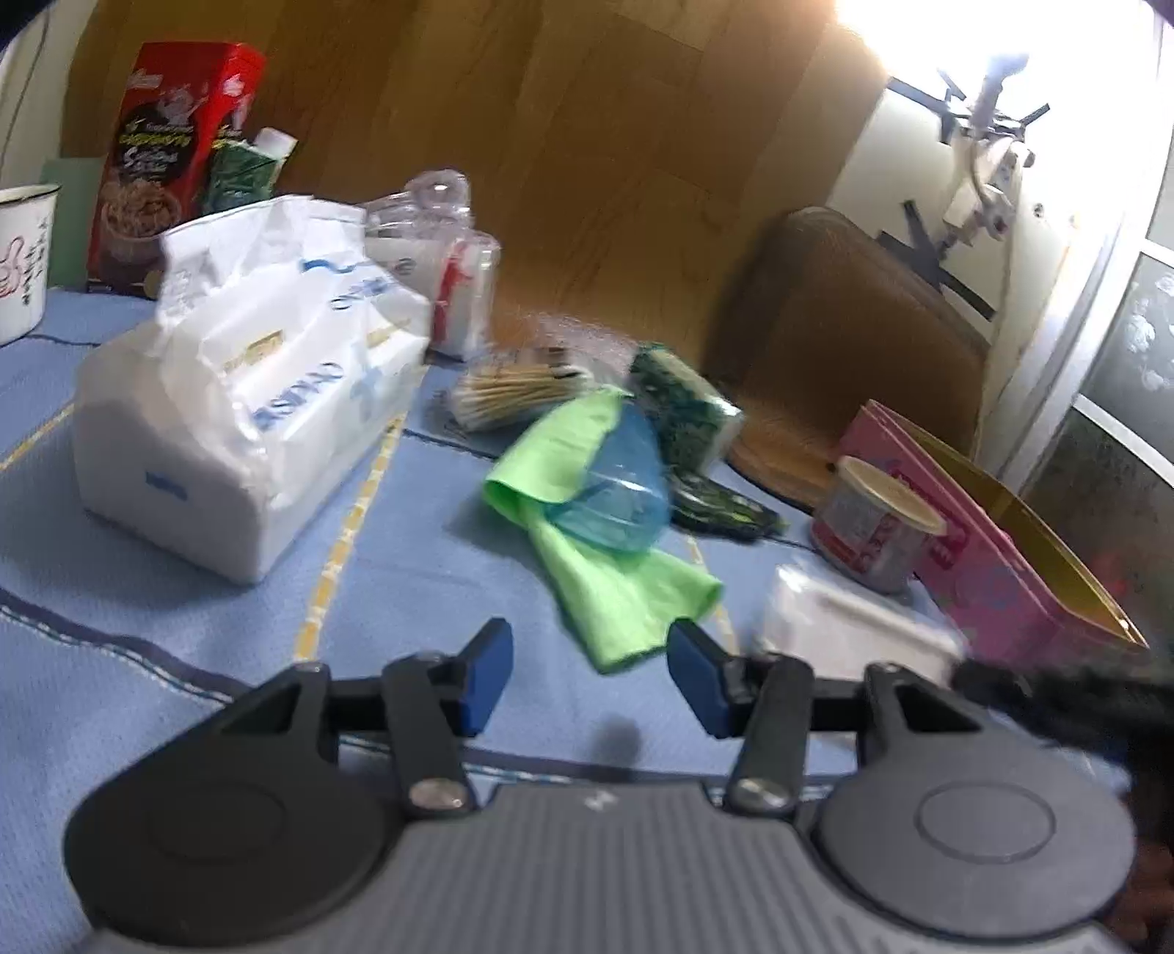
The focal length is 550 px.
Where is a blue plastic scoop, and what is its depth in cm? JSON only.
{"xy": [621, 489], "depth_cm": 21.4}
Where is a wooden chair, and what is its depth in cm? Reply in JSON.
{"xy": [844, 353], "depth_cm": 47.6}
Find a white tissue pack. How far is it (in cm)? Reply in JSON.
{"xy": [243, 412], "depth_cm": 12.1}
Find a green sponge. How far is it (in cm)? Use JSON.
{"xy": [683, 404], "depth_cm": 29.7}
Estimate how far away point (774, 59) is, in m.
0.34
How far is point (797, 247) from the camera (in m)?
0.43
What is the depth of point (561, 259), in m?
0.43
